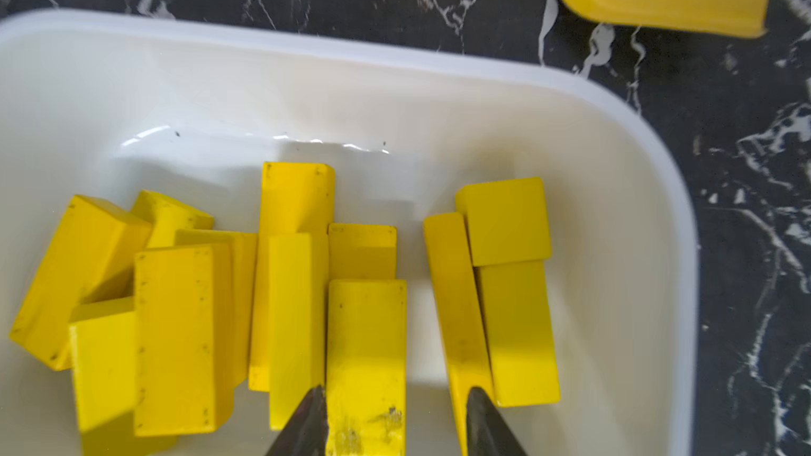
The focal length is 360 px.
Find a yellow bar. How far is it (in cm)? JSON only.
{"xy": [182, 277], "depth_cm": 12.3}
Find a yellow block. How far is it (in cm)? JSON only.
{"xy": [101, 235], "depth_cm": 14.1}
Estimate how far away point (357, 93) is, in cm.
12.8
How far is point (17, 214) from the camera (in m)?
0.14
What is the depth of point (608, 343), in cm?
12.4
